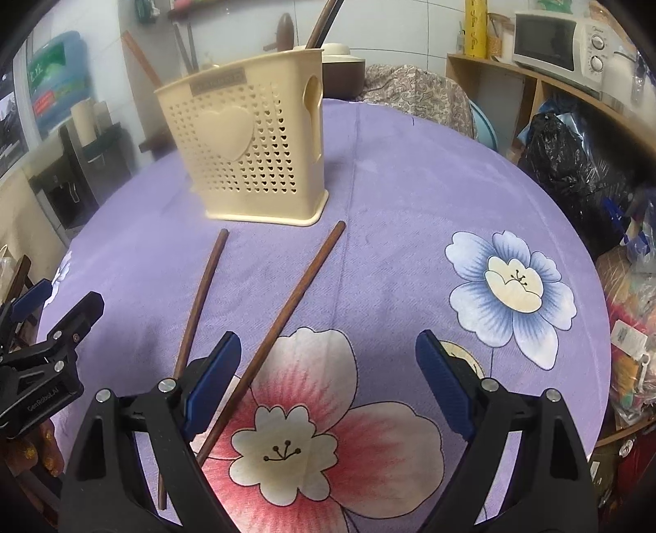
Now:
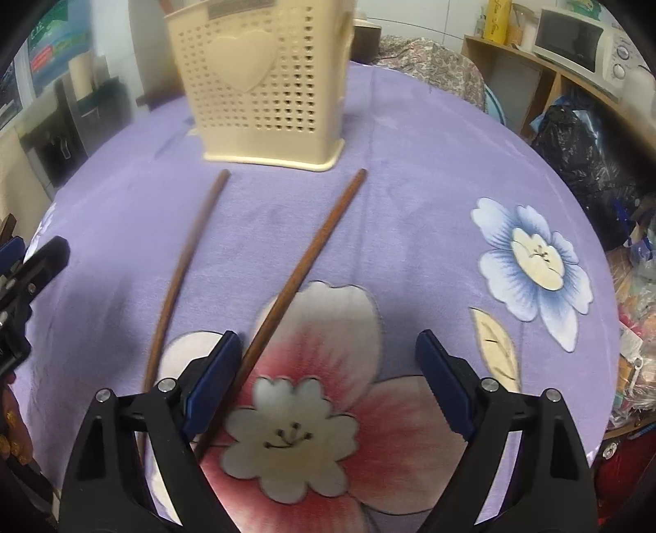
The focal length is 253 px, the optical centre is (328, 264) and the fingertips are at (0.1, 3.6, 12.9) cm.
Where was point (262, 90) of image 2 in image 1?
[247, 158]
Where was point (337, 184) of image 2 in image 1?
[320, 238]
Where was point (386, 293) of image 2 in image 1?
[360, 334]
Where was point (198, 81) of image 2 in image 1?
[192, 150]
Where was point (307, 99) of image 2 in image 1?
[286, 165]
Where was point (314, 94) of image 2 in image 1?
[291, 160]
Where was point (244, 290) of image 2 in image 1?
[245, 337]
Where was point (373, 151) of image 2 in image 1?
[354, 200]
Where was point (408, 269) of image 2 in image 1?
[381, 311]
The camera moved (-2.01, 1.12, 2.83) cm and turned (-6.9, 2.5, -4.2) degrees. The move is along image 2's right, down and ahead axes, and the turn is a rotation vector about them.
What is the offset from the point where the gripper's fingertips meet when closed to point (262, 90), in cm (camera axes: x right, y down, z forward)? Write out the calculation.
Same point in image 1: (247, 158)
Lens distortion: too large to triangulate
Estimated depth ≈ 14.5 cm
Right of the camera ≈ -4.7 cm
Down from the camera ≈ -12.5 cm
Offset = (right, down, depth) - fingertips = (-4.7, -12.5, 14.5) - (0.1, 3.6, 12.9) = (-4.8, -16.1, 1.6) cm
Would closing now pinch that exact spot? no
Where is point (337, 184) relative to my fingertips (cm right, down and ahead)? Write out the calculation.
Same point in image 1: (320, 238)
Lens distortion: small
With the camera's turn undone = (320, 238) rotated by (6.9, -2.5, 4.2) degrees = (312, 206)
Disparity in x = 312 - 337 = -25 px
Pixels from centre = 312 - 328 = -16 px
Depth = (focal length * move right - pixels from centre * move ahead) / disparity = (253 * (-2.01) - (-16) * 2.83) / (-25) = (-508.53 - (-45.28)) / (-25) = -463.25 / (-25) = 18.5 cm
Right of the camera ≈ 0.7 cm
Down from the camera ≈ -6.1 cm
Offset = (right, down, depth) - fingertips = (0.7, -6.1, 18.5) - (0.1, 3.6, 12.9) = (0.6, -9.7, 5.6) cm
Would closing now pinch that exact spot? no
